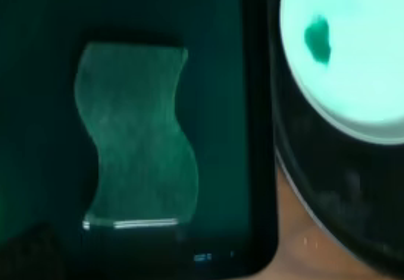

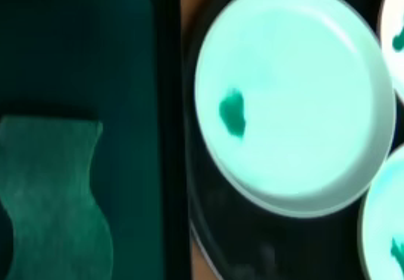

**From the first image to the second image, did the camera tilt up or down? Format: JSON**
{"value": "up"}

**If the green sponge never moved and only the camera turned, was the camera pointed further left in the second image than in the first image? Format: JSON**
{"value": "no"}

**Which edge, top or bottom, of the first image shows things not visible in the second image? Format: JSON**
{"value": "bottom"}

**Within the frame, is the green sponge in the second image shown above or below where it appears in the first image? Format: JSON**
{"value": "below"}

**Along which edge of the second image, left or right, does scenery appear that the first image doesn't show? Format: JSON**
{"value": "right"}

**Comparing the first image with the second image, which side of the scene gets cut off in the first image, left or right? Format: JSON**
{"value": "right"}

